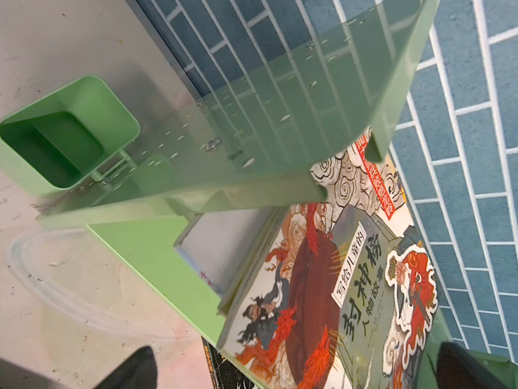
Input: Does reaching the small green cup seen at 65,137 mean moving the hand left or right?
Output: Left, judging by the image.
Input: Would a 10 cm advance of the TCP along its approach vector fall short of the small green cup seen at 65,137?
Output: Yes
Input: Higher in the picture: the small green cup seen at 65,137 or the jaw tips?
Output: In the picture, the small green cup seen at 65,137 appears higher than the jaw tips.
